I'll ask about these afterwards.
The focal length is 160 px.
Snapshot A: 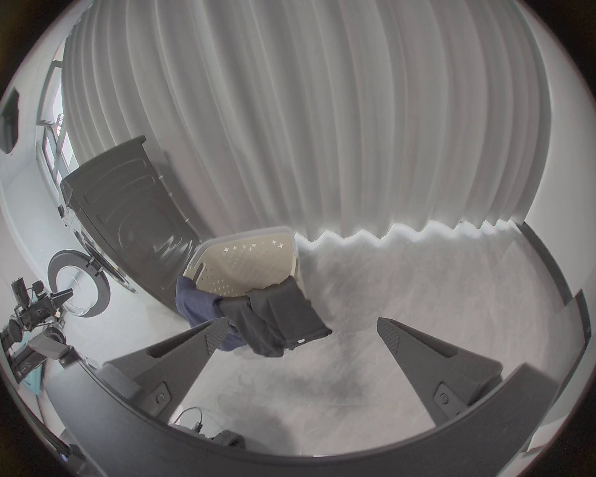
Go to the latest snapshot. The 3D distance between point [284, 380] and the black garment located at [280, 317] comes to 0.322 m.
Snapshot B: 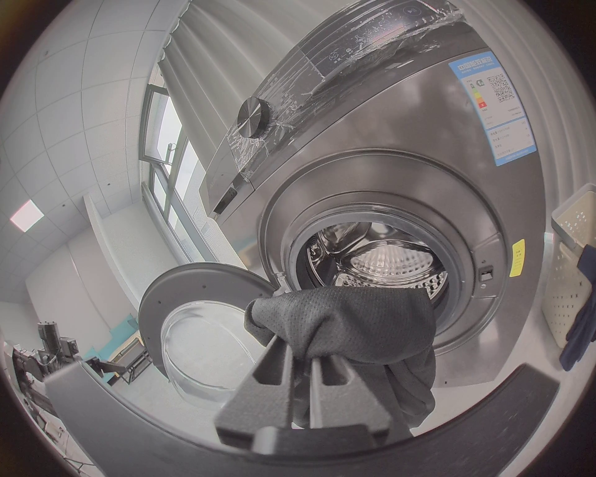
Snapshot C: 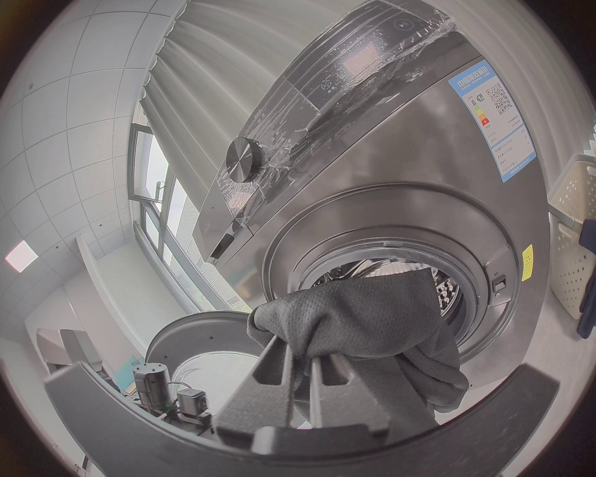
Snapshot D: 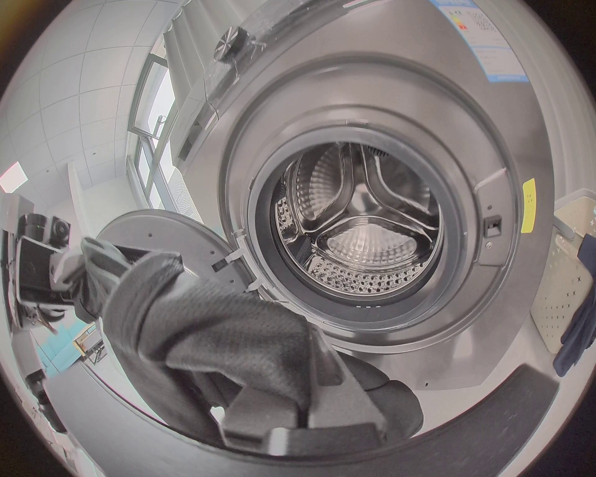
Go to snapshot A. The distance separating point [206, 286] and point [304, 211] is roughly 0.537 m.
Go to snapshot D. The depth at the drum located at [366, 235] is 0.478 m.
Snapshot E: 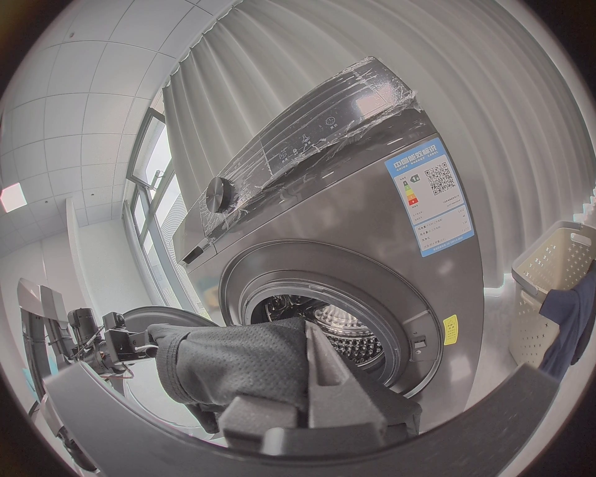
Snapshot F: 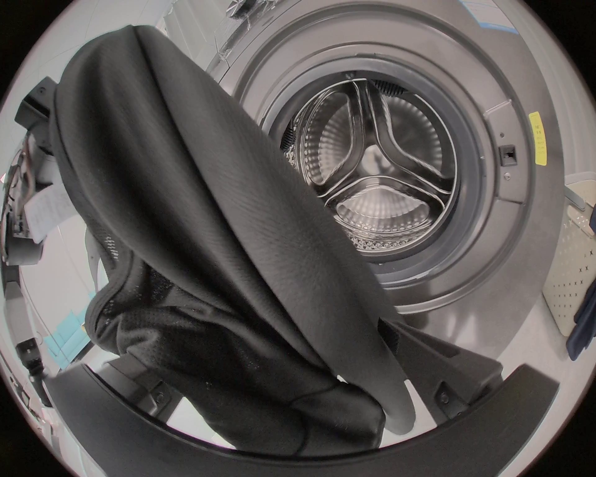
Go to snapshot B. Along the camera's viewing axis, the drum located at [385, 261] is 0.519 m out.
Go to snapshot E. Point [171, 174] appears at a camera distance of 1.567 m.
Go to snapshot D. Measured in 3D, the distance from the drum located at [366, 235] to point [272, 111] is 0.422 m.
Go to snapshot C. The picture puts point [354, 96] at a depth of 0.111 m.
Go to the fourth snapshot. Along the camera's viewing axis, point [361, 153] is 0.377 m out.
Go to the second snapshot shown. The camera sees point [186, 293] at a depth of 0.304 m.
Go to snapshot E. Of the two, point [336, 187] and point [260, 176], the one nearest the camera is point [336, 187].
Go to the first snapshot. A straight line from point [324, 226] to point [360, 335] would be 0.582 m long.
